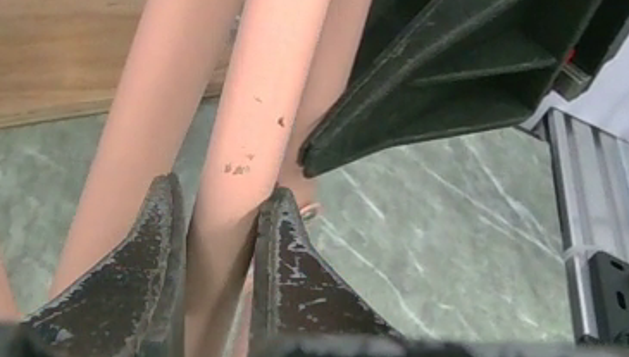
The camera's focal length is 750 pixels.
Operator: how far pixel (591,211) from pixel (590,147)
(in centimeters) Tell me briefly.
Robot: Best guess: 9.7 centimetres.
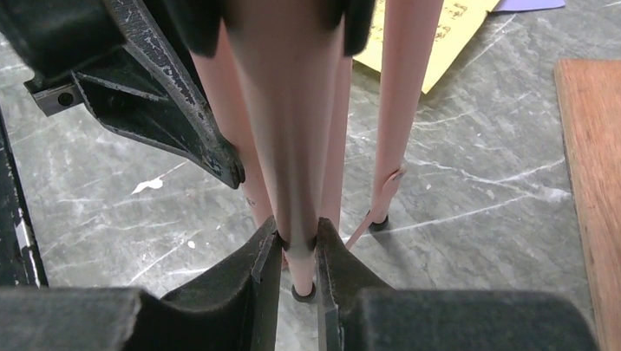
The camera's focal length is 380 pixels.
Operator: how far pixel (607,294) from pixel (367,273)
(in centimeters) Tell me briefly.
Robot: Best guess: 29.3 centimetres.
